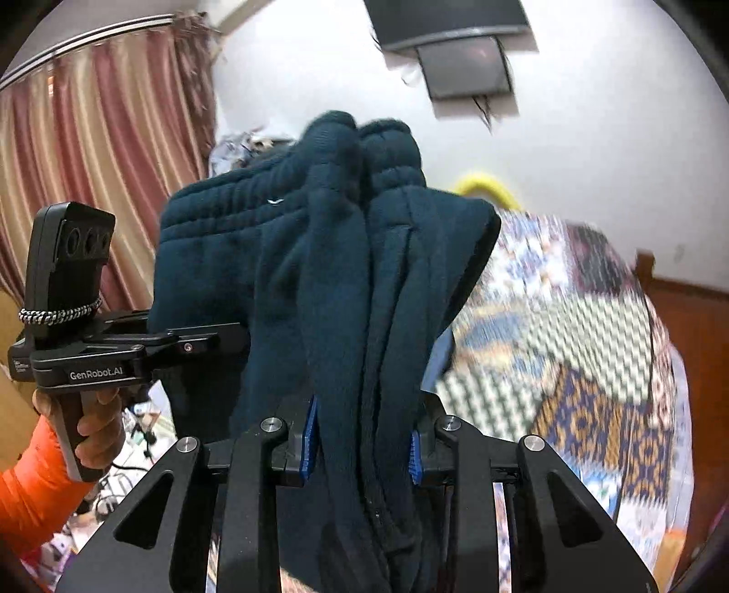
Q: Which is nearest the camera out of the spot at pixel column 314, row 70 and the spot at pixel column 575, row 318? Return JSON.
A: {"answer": "spot at pixel column 575, row 318"}
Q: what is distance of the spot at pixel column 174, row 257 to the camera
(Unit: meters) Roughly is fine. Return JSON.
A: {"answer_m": 0.15}
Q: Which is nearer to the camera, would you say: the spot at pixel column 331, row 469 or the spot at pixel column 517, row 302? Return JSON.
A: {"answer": "spot at pixel column 331, row 469"}
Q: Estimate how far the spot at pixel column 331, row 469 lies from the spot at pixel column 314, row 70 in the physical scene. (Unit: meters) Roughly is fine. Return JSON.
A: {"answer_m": 1.79}
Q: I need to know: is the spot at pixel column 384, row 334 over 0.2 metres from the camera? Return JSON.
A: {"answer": false}
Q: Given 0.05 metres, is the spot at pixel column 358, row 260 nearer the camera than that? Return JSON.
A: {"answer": false}
